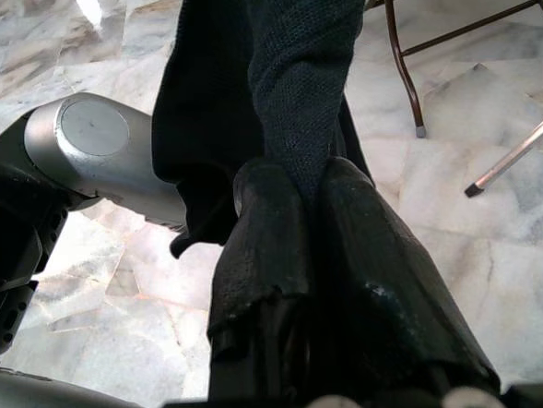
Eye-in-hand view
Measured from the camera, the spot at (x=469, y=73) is 108.0 cm away.
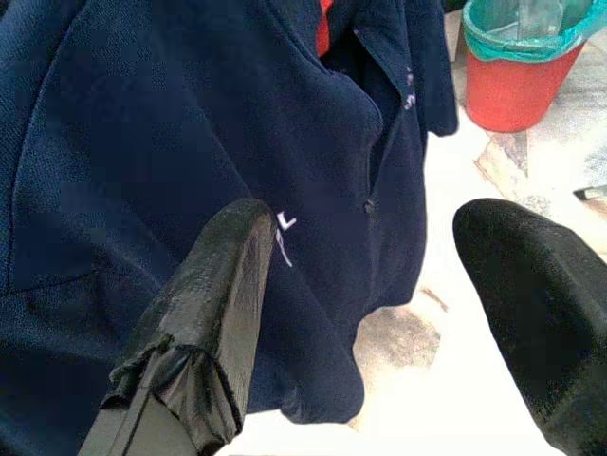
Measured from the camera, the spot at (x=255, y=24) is 13.3 cm away.
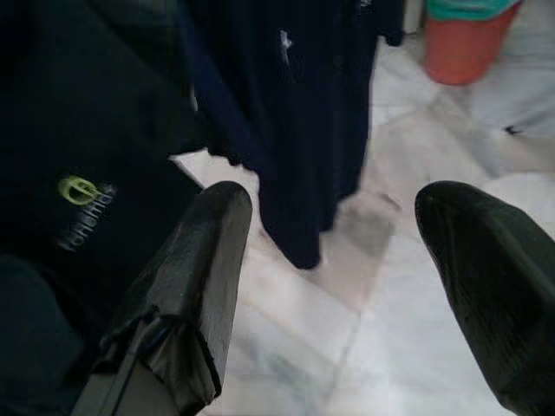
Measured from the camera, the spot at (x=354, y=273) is 79.2 cm away.
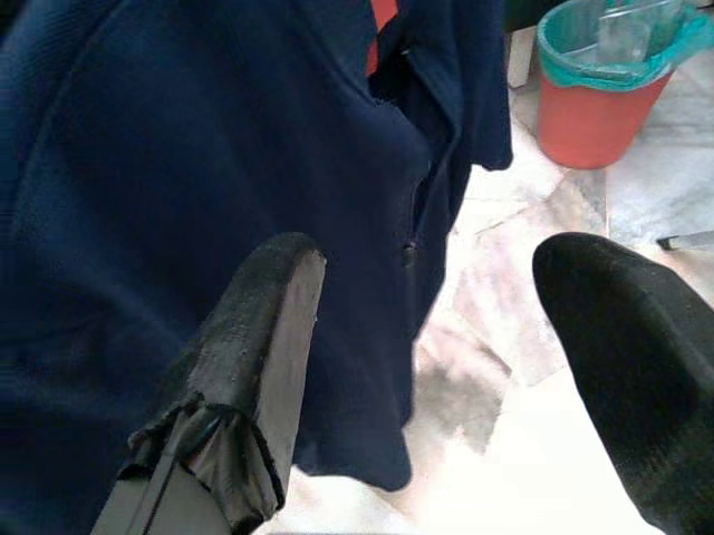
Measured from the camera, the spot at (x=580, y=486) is 62.7 cm away.
